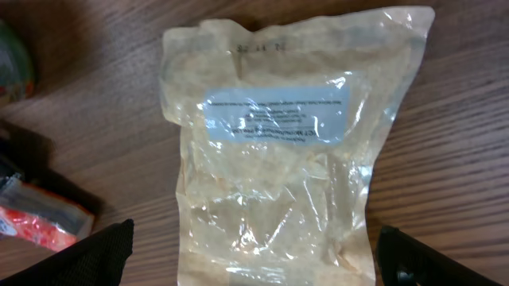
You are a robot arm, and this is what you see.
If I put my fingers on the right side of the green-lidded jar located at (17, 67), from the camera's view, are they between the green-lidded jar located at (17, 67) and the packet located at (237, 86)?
Yes
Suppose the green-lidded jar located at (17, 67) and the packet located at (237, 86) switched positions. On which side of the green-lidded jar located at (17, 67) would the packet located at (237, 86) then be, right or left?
Left
